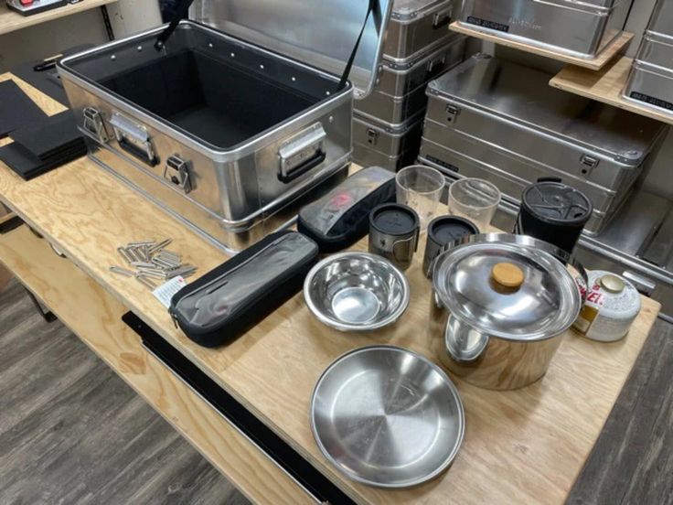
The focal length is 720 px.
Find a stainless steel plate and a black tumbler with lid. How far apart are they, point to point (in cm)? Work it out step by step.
Stainless steel plate: pixel (388, 417), depth ≈ 102.2 cm
Black tumbler with lid: pixel (553, 213), depth ≈ 107.0 cm
Offset in the image plane ≈ 38.2 cm
Depth offset = 107.0 - 102.2 = 4.8 cm
Total distance = √(offset in the image plane² + depth offset²) = √(38.2² + 4.8²) = 38.5 cm
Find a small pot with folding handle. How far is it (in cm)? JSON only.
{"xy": [500, 310], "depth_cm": 97.6}
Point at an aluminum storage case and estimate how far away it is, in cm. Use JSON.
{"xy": [533, 134], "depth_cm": 195.5}
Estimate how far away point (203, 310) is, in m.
1.083
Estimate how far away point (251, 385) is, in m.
1.062
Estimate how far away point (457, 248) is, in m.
1.060
